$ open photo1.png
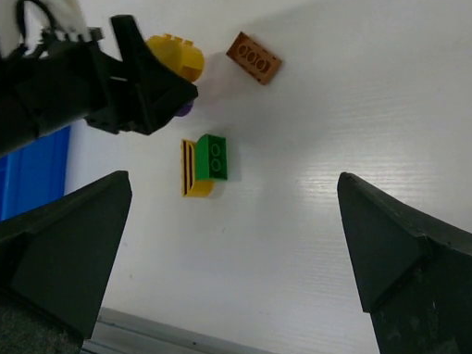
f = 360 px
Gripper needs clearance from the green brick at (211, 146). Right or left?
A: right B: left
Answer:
A: right
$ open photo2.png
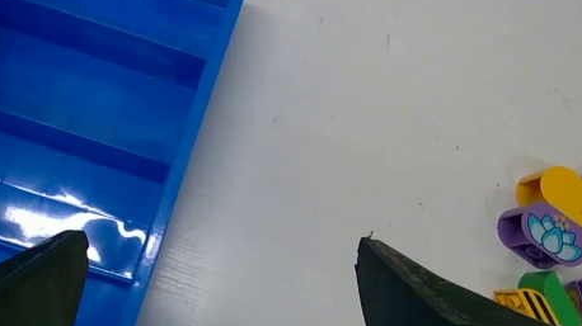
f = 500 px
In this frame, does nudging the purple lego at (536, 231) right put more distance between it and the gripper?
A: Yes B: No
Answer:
A: Yes
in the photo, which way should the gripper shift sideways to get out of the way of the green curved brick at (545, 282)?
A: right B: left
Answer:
B: left
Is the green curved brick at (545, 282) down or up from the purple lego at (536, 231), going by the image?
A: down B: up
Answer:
A: down
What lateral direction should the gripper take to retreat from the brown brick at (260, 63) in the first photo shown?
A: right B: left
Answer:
B: left
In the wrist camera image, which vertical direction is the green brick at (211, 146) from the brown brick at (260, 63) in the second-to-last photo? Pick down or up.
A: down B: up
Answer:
A: down
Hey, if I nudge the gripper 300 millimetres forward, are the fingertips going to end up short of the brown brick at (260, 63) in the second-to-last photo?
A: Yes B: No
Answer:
B: No
